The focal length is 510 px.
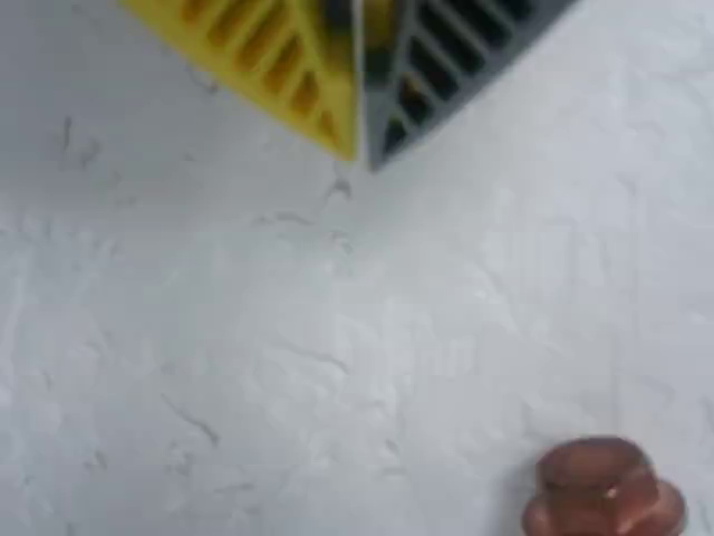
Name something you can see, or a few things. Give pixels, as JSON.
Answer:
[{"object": "blurred bolt", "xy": [602, 498]}]

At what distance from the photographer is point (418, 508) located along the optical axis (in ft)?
0.48

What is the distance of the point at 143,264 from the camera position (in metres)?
0.15

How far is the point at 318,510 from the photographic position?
144mm

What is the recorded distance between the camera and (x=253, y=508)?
0.14 meters

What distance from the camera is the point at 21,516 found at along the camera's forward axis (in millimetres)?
138

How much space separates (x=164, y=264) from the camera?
149 mm

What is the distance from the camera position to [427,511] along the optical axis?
14.6 cm
